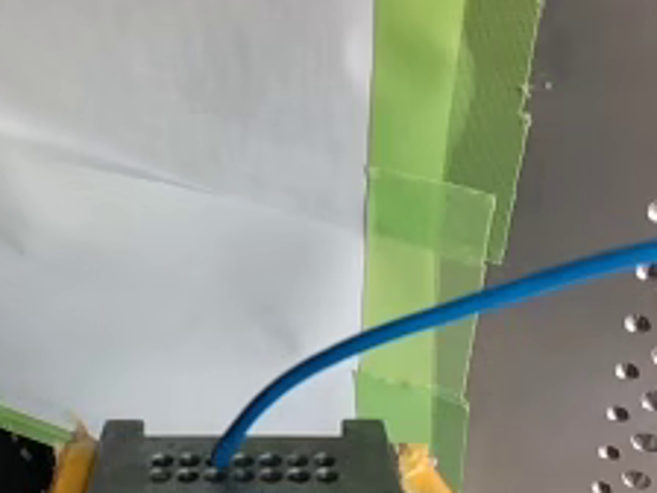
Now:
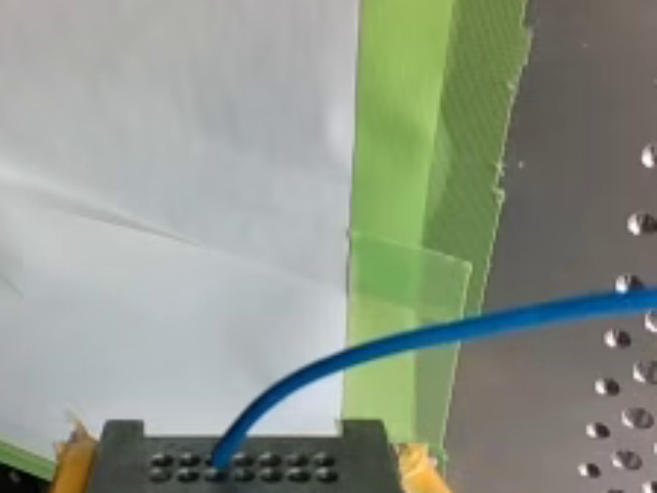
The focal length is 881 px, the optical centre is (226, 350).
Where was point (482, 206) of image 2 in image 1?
[507, 133]
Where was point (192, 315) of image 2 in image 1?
[204, 268]
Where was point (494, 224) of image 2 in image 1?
[519, 153]
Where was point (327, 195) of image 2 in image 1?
[343, 130]
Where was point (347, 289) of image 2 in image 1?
[365, 231]
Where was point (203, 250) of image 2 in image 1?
[215, 198]
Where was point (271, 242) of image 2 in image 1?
[285, 184]
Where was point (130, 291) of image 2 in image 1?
[140, 246]
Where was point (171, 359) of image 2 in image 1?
[183, 316]
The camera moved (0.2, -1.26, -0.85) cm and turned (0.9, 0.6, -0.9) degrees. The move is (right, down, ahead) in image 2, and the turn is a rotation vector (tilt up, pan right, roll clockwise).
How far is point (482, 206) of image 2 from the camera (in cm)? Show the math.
Match in image 1: (507, 133)
Lens distortion: small
Without the rotation = (507, 133) rotated by (-0.9, -0.6, 0.9) degrees = (499, 153)
Shift in y = 153 - 206 = -53 px
Pixels from centre = 153 - 350 = -197 px
Depth = (focal length × move down - pixels from centre × move ahead) / shift = (881 × (-1.26) - (-197) × (-0.85)) / (-53) = (-1110.06 - 167.45) / (-53) = -1277.51 / (-53) = 24.1 cm
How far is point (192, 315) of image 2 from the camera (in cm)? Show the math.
Match in image 1: (204, 268)
Lens distortion: small
Without the rotation = (204, 268) rotated by (-0.9, -0.6, 0.9) degrees = (196, 282)
Shift in y = 282 - 315 = -33 px
Pixels from centre = 282 - 350 = -68 px
Depth = (focal length × move down - pixels from centre × move ahead) / shift = (881 × (-1.26) - (-68) × (-0.85)) / (-33) = (-1110.06 - 57.8) / (-33) = -1167.86 / (-33) = 35.4 cm
